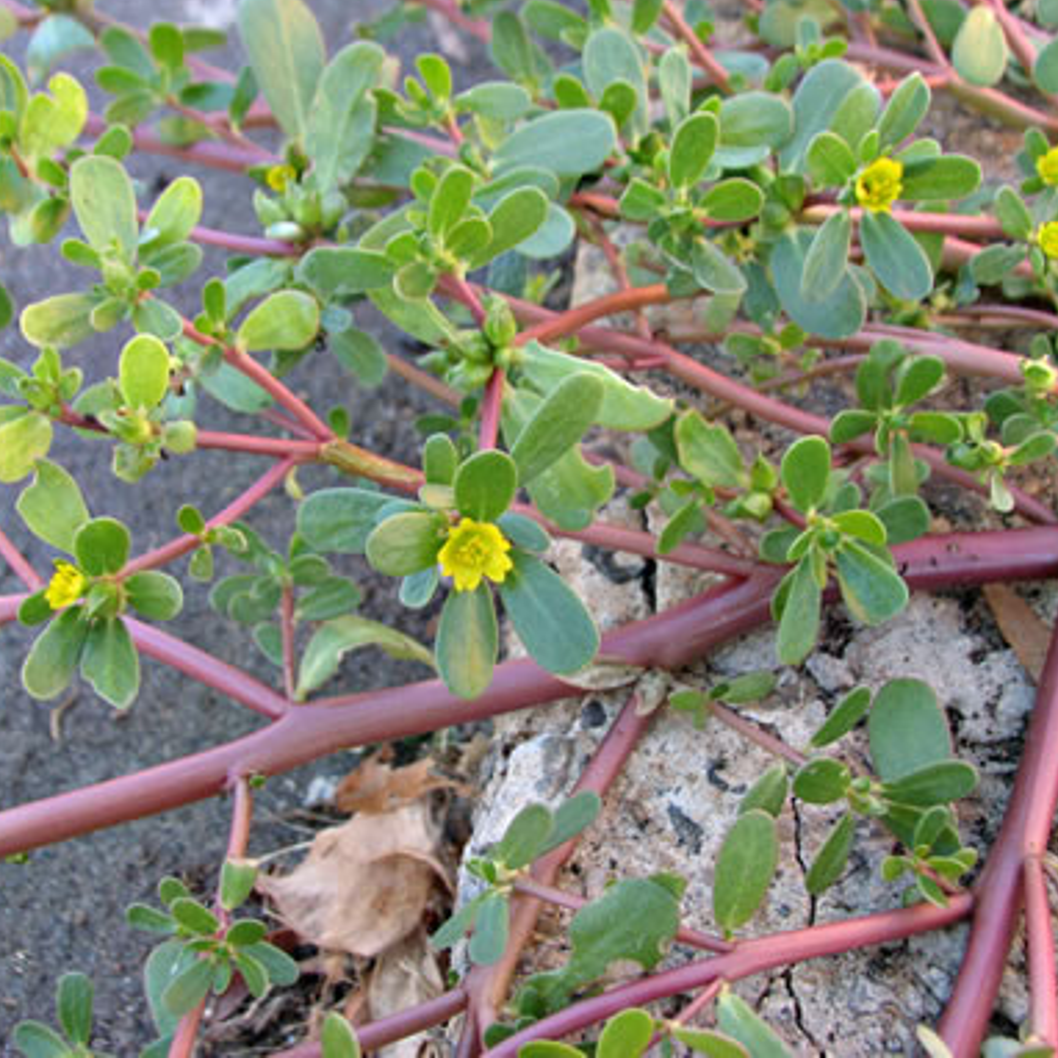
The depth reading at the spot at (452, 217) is 20.4cm.
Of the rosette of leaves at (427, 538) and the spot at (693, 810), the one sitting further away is the spot at (693, 810).
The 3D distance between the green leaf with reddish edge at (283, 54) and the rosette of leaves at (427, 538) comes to 8.2cm.
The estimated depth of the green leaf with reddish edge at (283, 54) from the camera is 24.4cm.
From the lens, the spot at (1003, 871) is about 21.5cm away.
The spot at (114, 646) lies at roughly 21.1cm from the camera.
